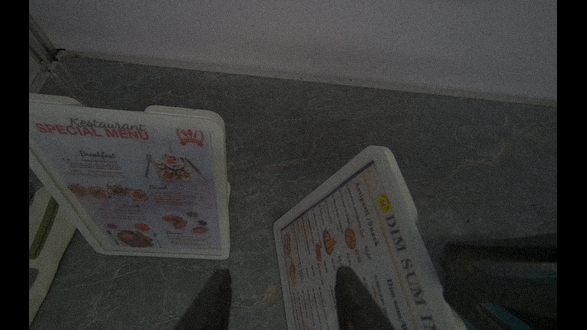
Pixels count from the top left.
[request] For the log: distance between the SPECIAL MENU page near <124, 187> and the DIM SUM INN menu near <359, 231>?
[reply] Somewhere around 21.3 centimeters.
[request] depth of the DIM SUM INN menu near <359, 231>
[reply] About 18.7 centimeters.
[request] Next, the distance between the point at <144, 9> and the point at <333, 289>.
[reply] Roughly 50.2 centimeters.
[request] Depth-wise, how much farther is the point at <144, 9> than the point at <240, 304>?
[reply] It's 8.3 centimeters farther away.
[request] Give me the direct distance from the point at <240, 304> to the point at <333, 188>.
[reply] Best guess: 20.3 centimeters.
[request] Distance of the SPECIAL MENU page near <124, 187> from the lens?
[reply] Close to 22.2 centimeters.
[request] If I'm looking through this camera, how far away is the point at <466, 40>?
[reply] Around 48.8 centimeters.
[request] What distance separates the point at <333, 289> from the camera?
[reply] I'd say 21.4 centimeters.
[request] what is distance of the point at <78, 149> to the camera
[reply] I'd estimate 18.7 centimeters.
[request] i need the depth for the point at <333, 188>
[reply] Estimated at 21.9 centimeters.
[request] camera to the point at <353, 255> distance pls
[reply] Depth: 19.1 centimeters.
